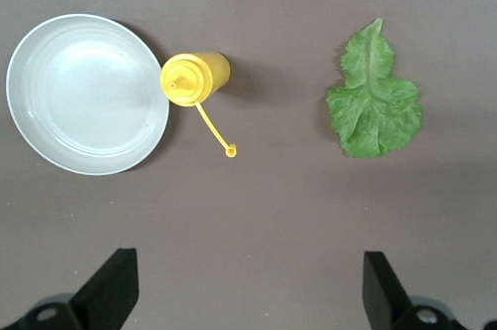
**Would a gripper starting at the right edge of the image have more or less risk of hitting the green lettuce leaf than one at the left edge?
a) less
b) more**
b)

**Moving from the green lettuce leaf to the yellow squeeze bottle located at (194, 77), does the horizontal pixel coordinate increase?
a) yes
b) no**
b)

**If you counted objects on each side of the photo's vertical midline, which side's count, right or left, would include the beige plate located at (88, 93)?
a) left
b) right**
a)

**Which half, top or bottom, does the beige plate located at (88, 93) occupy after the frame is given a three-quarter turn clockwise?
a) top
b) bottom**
b)

